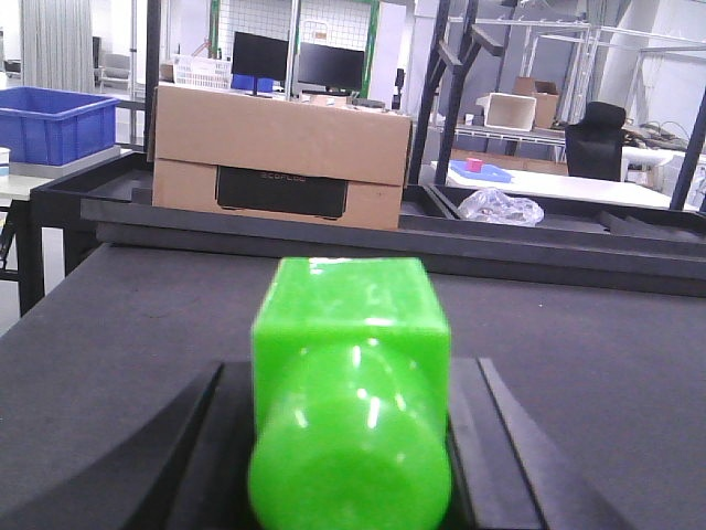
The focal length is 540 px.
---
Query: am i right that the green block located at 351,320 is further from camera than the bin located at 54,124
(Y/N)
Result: N.
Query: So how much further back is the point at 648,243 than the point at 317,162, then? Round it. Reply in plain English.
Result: Depth difference is 30 cm.
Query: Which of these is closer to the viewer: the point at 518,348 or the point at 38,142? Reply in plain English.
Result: The point at 518,348 is nearer the lens.
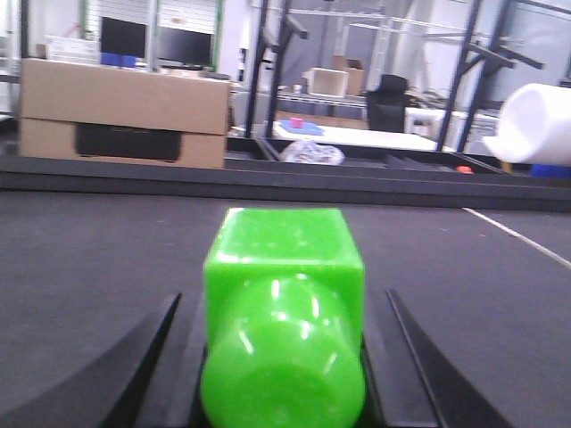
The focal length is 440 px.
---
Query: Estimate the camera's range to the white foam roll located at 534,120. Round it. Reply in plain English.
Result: About 176 cm.
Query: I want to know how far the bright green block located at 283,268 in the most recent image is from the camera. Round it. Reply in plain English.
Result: It's 9 cm away.
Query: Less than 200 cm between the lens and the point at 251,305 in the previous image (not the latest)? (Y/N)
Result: Y.
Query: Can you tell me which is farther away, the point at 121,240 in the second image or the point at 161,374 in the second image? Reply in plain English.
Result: The more distant is the point at 121,240 in the second image.
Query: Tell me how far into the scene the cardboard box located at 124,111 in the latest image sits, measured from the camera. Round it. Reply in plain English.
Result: 99 cm from the camera.
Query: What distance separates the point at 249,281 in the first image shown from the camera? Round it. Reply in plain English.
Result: About 89 cm from the camera.
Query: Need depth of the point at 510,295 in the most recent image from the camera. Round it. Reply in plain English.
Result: That's 80 cm.
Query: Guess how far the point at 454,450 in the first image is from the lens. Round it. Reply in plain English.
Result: Close to 9 cm.
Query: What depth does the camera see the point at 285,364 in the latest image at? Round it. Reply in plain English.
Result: I'd say 8 cm.
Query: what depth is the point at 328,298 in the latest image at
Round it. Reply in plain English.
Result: Its depth is about 9 cm.
